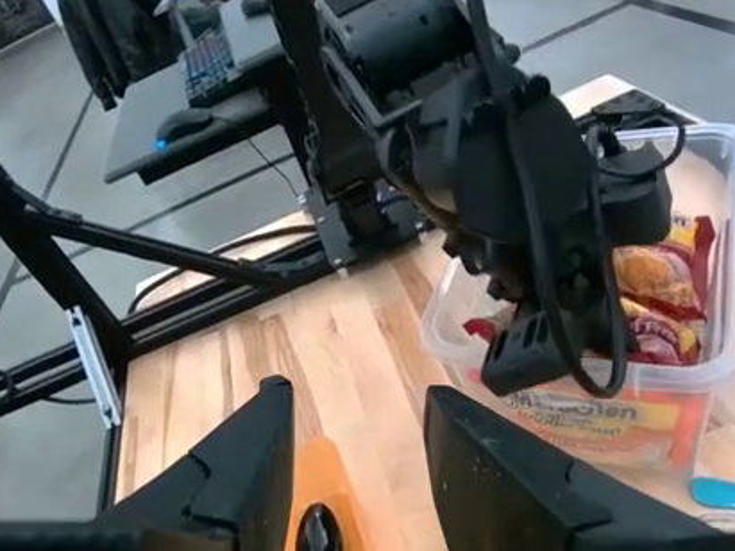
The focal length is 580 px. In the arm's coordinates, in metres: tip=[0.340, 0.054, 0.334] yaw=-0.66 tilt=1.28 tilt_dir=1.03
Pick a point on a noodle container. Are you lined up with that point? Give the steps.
Noodle container: pixel (666, 290)
Where the gripper would land if lowered straight down: below the picture
Gap right in the picture ≈ 0.170 m
Gap up in the picture ≈ 0.271 m
Picture right, in the arm's axes = (cos(yaw), sin(yaw)) = (cos(-0.66), sin(-0.66)) = (0.790, -0.613)
Picture up, in the arm's axes = (-sin(yaw), cos(yaw)) = (0.613, 0.790)
Move = gap right × picture right + gap up × picture up = 0.170 × (0.790, -0.613) + 0.271 × (0.613, 0.790) = (0.300, 0.110) m
New position = tip + move = (0.340, 0.054) + (0.300, 0.110) = (0.640, 0.164) m
Length of the move = √(0.300² + 0.110²) = 0.320 m
Lined up (within 0.02 m)? 0.320 ≥ 0.02, so no
